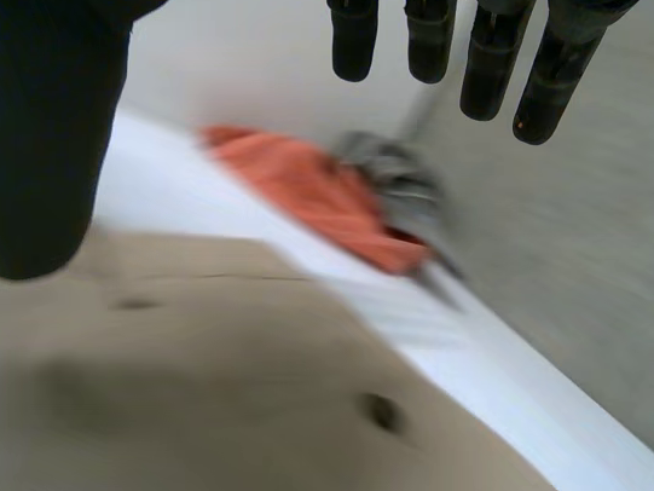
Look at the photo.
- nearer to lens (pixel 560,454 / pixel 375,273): pixel 560,454
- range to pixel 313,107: 0.782 m
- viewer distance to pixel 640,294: 0.572 m
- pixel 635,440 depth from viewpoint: 0.529 m
